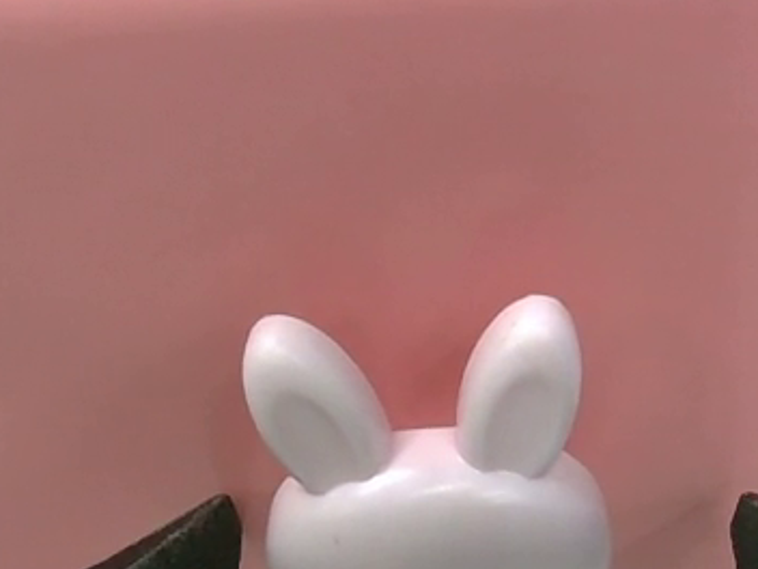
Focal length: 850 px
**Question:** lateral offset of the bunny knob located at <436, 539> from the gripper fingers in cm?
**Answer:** left 0.7 centimeters

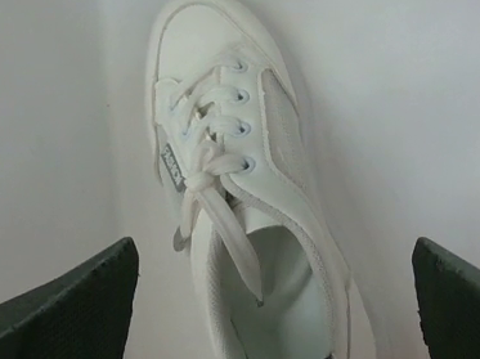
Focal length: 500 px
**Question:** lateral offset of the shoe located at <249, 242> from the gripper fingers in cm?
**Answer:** left 1.0 centimeters

